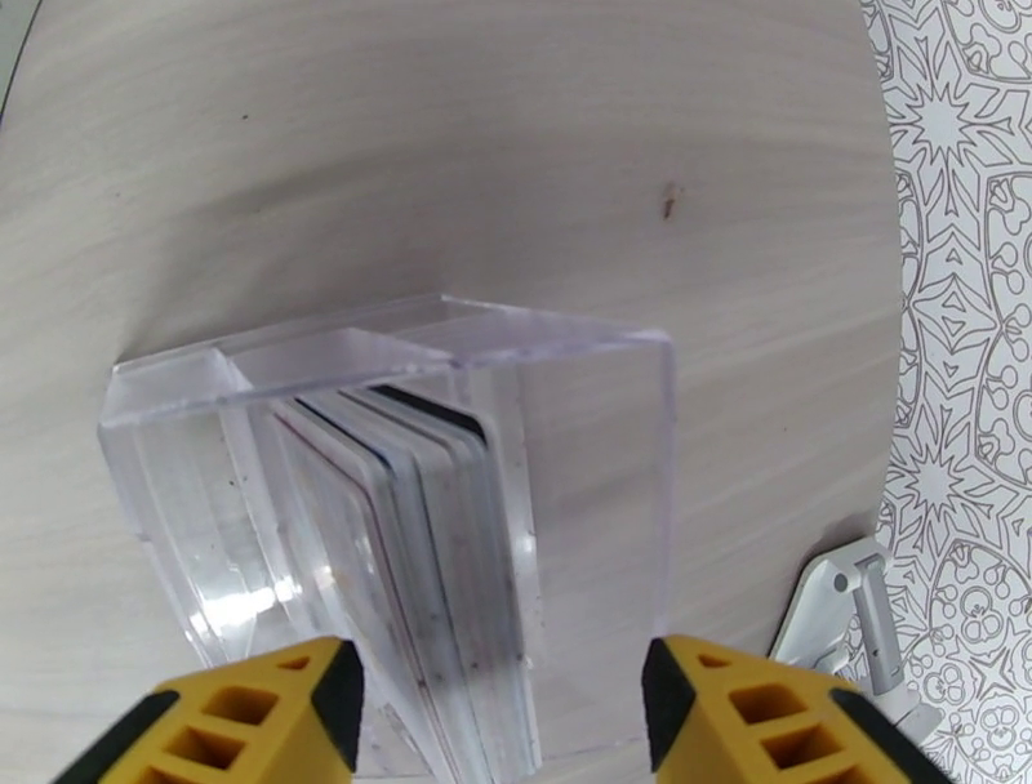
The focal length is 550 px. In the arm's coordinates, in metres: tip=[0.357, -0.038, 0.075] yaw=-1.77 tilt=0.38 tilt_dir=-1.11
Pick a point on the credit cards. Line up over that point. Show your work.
Credit cards: pixel (426, 542)
Spot straight below the gripper: (526, 669)
Error right in the image ≈ -0.015 m
Error up in the image ≈ 0.031 m
Image right, in the arm's axes = (cos(yaw), sin(yaw)) = (cos(-1.77), sin(-1.77)) = (-0.198, -0.980)
Image up, in the arm's axes = (-sin(yaw), cos(yaw)) = (0.980, -0.198)
Move = error right × image right + error up × image up = -0.015 × (-0.198, -0.980) + 0.031 × (0.980, -0.198) = (0.033, 0.009) m
Goal = tip + move = (0.357, -0.038) + (0.033, 0.009) = (0.390, -0.029) m
Distance to move = √(0.033² + 0.009²) = 0.034 m
Lined up before moving (within 0.02 m)? 0.034 ≥ 0.02, so no
